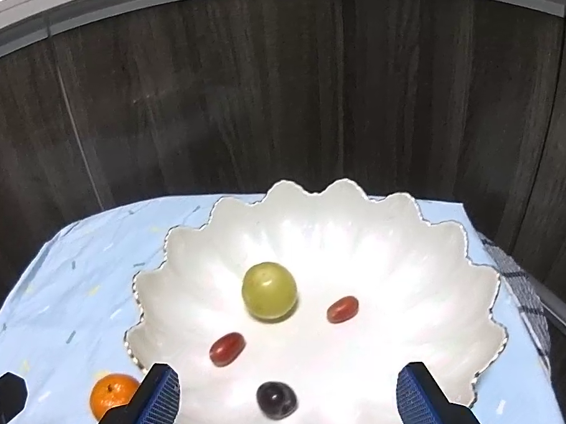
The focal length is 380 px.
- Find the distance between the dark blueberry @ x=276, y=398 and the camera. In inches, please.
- 9.9 in.
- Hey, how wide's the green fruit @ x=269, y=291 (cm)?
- 4.5 cm.
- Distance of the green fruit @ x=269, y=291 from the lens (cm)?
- 31.1 cm.
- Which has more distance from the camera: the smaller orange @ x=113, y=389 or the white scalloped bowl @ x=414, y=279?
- The white scalloped bowl.
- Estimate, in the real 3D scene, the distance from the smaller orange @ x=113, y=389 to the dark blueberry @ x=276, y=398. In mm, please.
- 122 mm.
